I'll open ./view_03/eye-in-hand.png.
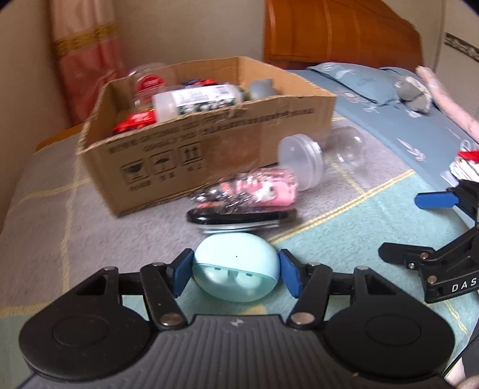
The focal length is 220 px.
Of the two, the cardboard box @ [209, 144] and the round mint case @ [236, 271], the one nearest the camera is the round mint case.
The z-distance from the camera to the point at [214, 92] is 19.4 centimeters.
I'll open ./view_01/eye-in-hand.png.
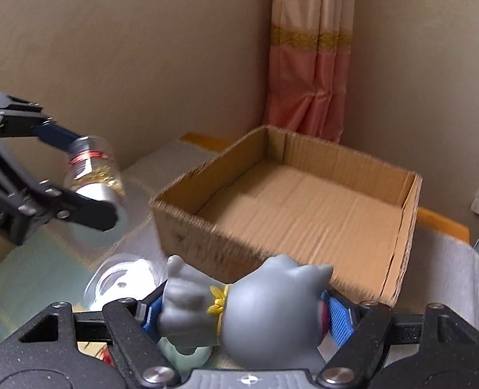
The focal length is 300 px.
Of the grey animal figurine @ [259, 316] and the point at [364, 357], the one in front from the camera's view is the point at [364, 357].
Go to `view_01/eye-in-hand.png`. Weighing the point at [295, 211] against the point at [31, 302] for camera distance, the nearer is the point at [31, 302].
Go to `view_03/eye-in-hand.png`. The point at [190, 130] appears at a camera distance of 16.3 centimeters.
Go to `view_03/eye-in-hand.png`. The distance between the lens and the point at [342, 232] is 18.1 centimeters.
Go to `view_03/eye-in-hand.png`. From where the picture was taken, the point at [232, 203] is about 18.8 centimeters away.
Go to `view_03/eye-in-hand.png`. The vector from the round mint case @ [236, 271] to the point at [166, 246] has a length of 7.1 centimeters.
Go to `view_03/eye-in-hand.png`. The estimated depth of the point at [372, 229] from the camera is 18.2 centimeters.
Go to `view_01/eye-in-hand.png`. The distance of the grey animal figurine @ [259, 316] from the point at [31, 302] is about 31.7 centimeters.
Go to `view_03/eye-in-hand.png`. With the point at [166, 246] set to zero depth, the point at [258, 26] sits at 72.2 centimeters.
